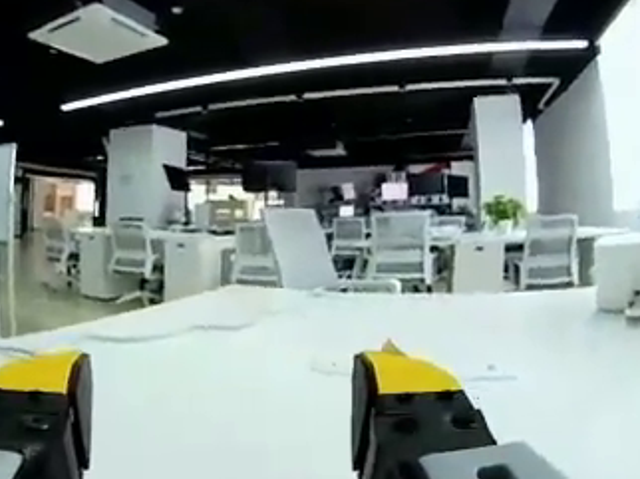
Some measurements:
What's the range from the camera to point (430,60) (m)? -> 4.422 m.
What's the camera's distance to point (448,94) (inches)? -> 208.1 in.
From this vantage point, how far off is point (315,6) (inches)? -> 126.3 in.
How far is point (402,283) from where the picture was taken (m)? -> 3.101 m.
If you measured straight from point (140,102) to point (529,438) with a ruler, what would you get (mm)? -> 5173 mm.
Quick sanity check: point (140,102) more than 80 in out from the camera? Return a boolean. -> True
